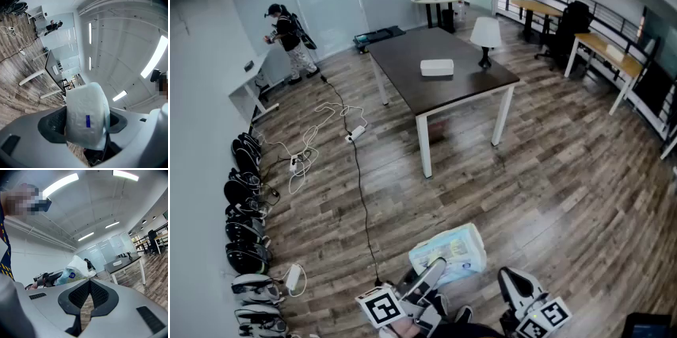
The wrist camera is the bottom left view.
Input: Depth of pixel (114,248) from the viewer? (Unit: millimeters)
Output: 3671
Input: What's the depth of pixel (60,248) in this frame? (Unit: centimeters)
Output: 327.7
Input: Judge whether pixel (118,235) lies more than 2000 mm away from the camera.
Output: Yes
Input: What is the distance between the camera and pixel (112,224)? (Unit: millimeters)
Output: 2762
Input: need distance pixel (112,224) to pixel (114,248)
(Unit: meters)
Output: 1.930
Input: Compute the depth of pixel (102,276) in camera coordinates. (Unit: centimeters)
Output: 265.1
